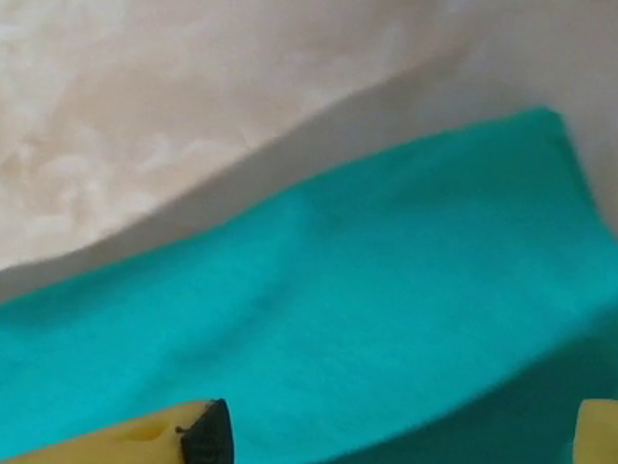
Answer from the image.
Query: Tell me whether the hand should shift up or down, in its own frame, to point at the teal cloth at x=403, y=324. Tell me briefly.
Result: Move the gripper down.
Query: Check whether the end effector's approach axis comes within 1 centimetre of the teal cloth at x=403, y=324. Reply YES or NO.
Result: NO
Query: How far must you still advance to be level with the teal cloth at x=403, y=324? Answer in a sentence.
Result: Depth-wise, along the approach, the teal cloth at x=403, y=324 lies in front of the fingers by 5.8 centimetres.
